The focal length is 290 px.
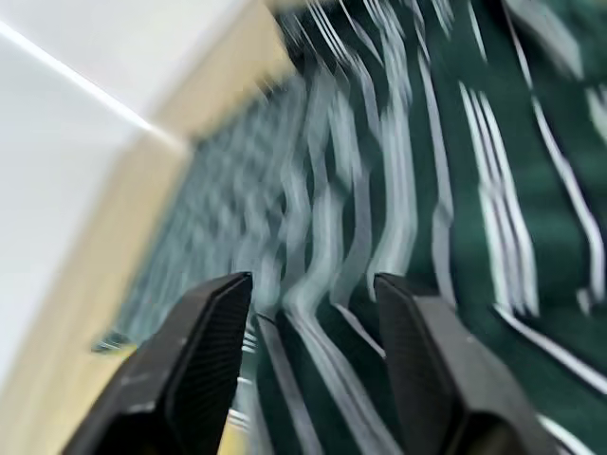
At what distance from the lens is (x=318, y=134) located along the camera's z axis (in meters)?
0.245

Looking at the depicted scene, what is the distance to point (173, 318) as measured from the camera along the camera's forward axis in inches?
2.66

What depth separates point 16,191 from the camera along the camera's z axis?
0.613m

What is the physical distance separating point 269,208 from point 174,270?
14.3 cm

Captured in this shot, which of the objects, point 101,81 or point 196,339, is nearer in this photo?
point 196,339

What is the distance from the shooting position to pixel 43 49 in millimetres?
703

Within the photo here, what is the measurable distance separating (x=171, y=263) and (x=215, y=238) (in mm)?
78

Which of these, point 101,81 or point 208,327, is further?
point 101,81

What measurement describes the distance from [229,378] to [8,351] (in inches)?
28.09

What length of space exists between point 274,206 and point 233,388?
0.181 metres

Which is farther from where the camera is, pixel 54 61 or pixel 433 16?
pixel 54 61

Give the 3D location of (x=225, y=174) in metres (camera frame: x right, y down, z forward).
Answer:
(-0.096, -0.083, 0.332)

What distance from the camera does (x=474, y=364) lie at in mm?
56

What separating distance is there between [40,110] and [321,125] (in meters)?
0.827

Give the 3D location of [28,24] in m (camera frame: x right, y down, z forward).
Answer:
(-0.665, -0.530, 0.654)

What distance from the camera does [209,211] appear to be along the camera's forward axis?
0.321 meters

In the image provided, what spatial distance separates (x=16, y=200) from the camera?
1.998ft

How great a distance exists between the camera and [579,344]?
9.6cm

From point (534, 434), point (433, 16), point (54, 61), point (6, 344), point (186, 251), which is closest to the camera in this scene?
point (534, 434)

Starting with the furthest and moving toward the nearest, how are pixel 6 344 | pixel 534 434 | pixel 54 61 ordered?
pixel 54 61 → pixel 6 344 → pixel 534 434

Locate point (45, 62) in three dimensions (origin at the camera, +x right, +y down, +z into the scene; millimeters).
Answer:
(-667, -469, 712)

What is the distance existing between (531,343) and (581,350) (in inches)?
0.55

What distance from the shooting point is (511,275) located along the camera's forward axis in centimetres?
11.7
